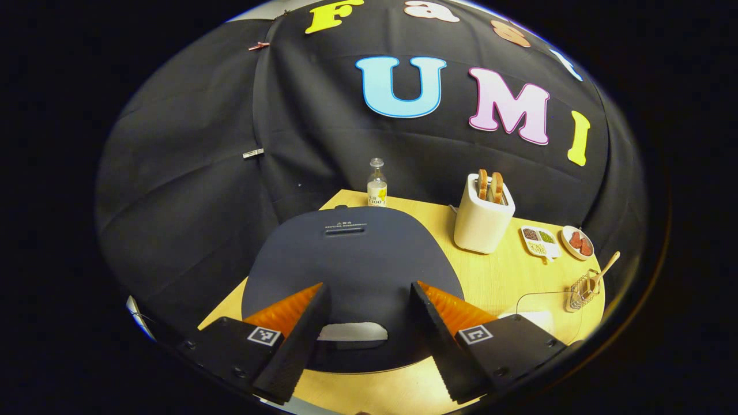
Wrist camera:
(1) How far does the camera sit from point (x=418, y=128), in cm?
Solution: approx. 58.3 cm
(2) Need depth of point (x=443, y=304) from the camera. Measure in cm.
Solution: approx. 10.8 cm
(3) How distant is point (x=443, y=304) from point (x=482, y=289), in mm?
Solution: approx. 325 mm
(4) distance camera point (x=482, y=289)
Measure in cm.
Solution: approx. 32.9 cm
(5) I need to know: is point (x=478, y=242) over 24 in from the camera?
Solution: no
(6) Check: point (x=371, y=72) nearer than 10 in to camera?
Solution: no
